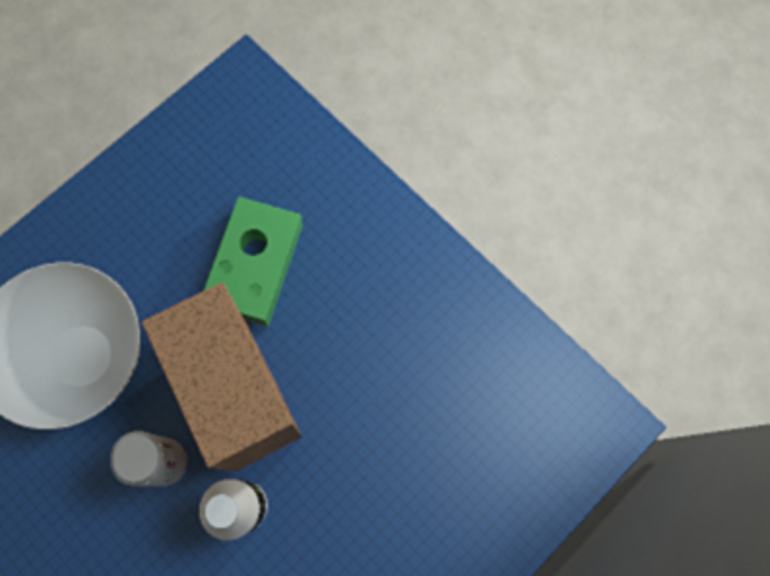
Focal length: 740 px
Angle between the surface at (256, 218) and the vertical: 89°
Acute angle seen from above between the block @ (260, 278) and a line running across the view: 74°
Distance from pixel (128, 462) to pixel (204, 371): 5 in
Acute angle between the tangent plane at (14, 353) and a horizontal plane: 52°
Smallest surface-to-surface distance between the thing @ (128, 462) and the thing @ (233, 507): 2 in
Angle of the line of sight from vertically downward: 15°
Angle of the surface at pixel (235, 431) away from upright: 90°
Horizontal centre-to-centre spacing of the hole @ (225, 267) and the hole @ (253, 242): 2 in
